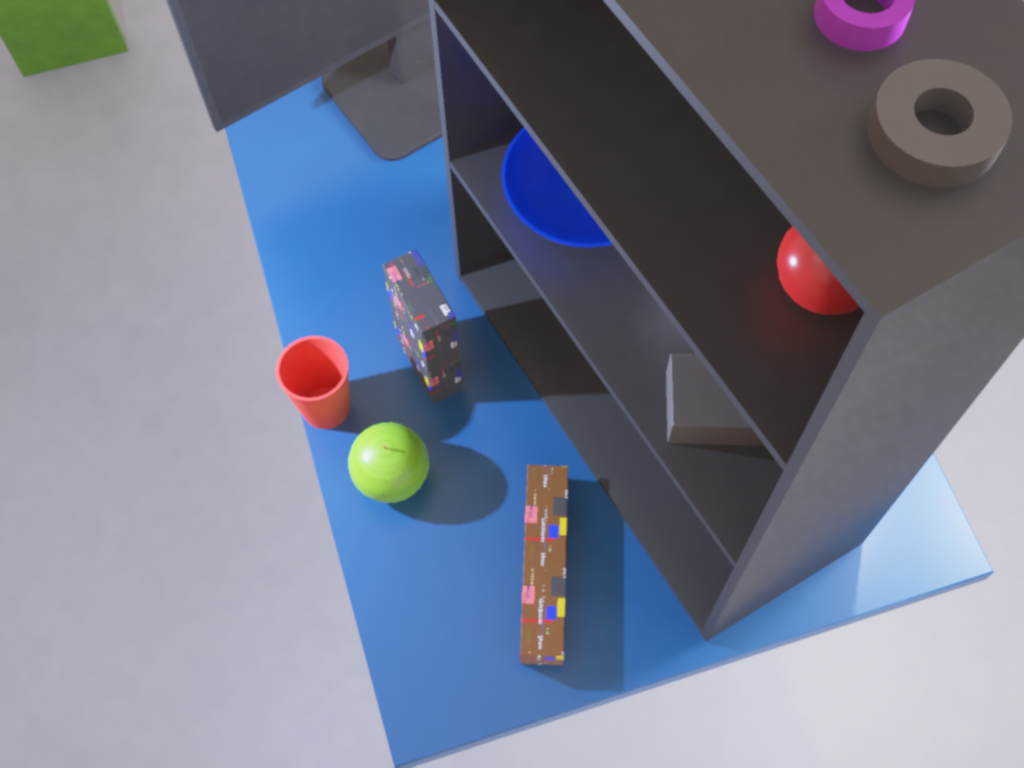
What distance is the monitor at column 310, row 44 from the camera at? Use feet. 4.5 feet.
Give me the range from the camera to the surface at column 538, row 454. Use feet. 4.3 feet.
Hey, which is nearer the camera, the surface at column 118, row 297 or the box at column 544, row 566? The box at column 544, row 566.
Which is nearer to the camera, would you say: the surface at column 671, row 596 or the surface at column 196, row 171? The surface at column 671, row 596.
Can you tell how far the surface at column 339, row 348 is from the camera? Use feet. 4.2 feet.
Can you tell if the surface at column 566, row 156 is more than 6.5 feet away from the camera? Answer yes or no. No.
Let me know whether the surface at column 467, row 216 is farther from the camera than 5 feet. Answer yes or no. No.
